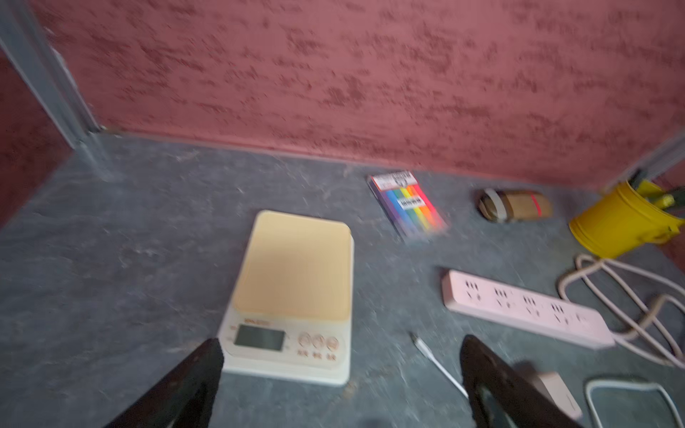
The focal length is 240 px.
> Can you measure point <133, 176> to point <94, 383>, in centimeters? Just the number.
25.4
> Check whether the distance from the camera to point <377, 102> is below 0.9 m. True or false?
true
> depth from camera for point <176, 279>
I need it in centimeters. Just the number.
28.0
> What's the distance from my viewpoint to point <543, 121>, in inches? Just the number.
18.8
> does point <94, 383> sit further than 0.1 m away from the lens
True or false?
true
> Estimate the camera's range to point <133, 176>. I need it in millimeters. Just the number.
355
